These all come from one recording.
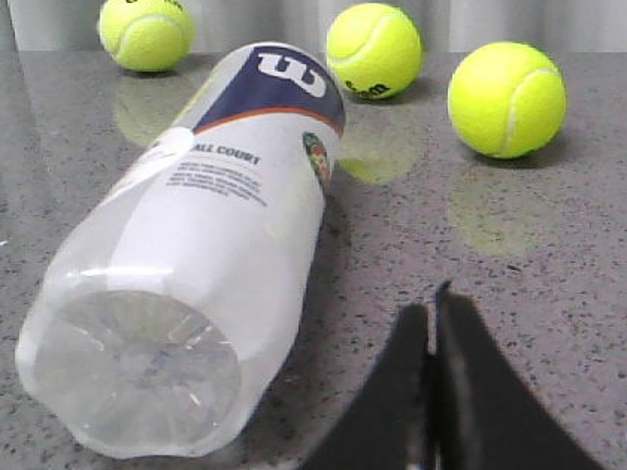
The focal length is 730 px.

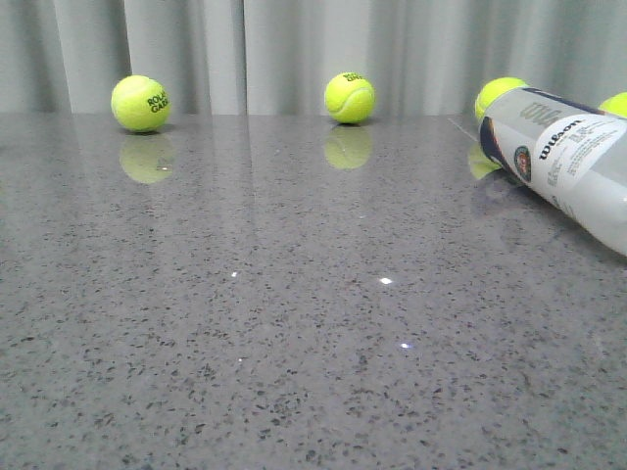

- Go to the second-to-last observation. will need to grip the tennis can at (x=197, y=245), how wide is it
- 2.8in.
